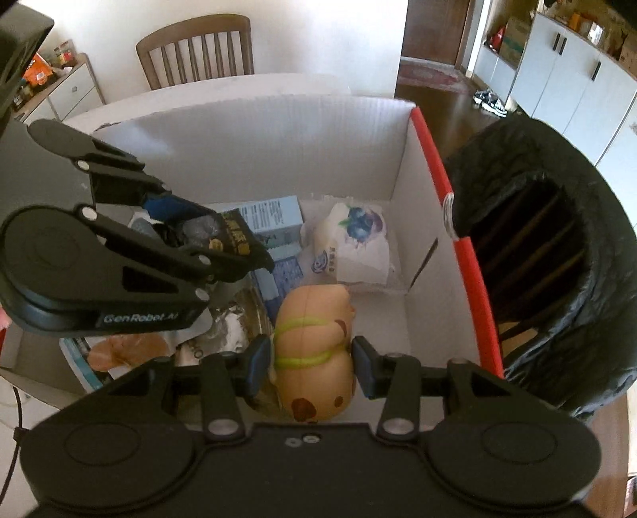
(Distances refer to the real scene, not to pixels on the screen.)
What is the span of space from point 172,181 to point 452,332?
10.14 inches

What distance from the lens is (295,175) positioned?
248mm

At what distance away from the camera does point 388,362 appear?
10.0 centimetres

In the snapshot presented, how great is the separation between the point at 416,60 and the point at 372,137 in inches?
111.60

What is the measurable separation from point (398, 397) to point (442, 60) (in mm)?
3169

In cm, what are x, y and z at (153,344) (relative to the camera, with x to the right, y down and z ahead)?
(-10.2, 4.6, 16.7)

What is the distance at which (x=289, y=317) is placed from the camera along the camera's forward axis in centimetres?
14.1

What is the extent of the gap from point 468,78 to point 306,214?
289.9cm

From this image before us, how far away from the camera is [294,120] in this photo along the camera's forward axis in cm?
20.1

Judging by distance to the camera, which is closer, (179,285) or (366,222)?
(179,285)

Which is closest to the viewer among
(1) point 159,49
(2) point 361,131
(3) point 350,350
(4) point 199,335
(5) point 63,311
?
(5) point 63,311

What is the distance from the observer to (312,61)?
940mm

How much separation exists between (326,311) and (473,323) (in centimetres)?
6.9

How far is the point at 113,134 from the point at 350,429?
0.269 metres

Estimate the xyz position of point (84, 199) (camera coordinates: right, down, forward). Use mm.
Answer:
(-96, -31, 95)

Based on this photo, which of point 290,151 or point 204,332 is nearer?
point 204,332

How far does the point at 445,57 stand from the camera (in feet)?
6.851

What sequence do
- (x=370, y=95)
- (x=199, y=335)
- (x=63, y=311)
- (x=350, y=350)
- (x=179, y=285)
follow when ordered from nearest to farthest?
(x=63, y=311) < (x=179, y=285) < (x=350, y=350) < (x=199, y=335) < (x=370, y=95)

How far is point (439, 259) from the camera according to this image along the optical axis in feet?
0.510

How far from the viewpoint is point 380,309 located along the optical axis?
222mm

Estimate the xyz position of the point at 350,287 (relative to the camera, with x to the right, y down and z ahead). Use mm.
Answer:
(26, 10, 204)

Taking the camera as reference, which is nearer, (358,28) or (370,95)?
(358,28)

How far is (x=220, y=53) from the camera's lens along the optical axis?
0.845 m
